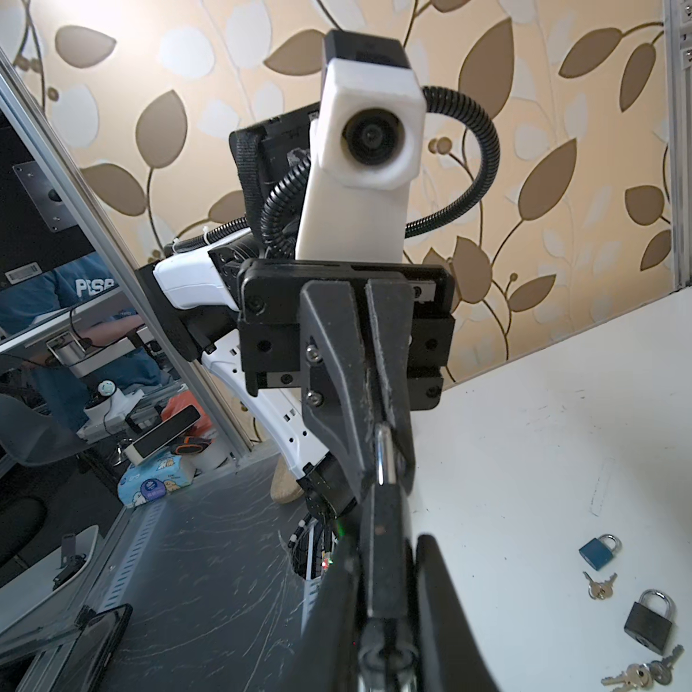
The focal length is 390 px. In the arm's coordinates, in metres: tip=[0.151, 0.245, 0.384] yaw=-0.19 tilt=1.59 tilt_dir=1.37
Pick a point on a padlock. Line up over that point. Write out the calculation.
Padlock: at (649, 625)
Where the gripper would land: (385, 557)
Gap right in the image ≈ 0.136 m
Gap up in the image ≈ 0.151 m, ignoring height (the point only appears below the landing spot because of the viewpoint)
Image right, in the arm's axes = (cos(yaw), sin(yaw)) = (cos(-0.19), sin(-0.19)) = (0.982, -0.189)
Image up, in the arm's axes = (-sin(yaw), cos(yaw)) = (0.189, 0.982)
Move = gap right * image right + gap up * image up = 0.136 * (0.982, -0.189) + 0.151 * (0.189, 0.982) = (0.162, 0.123) m
Goal = tip + move = (0.151, 0.245) + (0.162, 0.123) = (0.313, 0.368) m
Length of the move = sqrt(0.162^2 + 0.123^2) = 0.203 m
Lined up before the move (within 0.02 m)? 0.203 >= 0.02, so no
